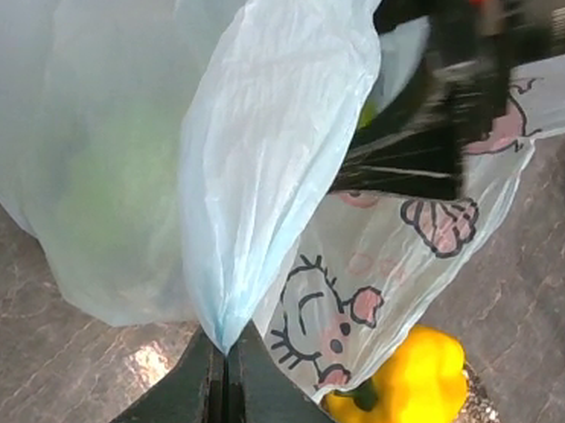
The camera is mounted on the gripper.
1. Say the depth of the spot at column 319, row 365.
Roughly 0.241 m
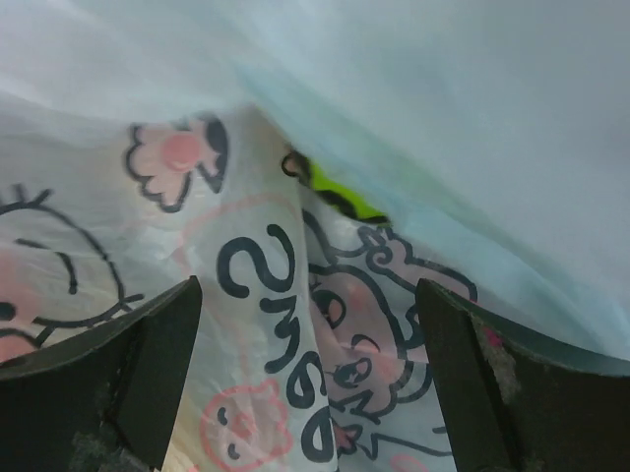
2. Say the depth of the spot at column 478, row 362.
Roughly 0.096 m
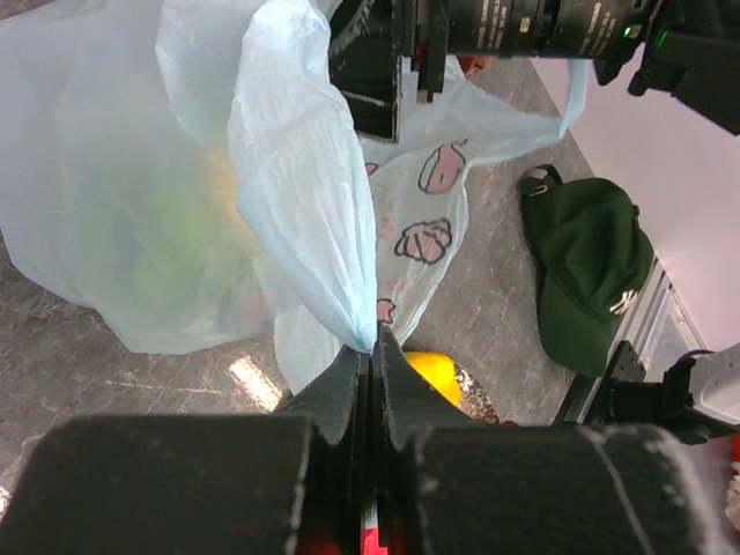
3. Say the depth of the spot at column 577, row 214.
Roughly 0.543 m
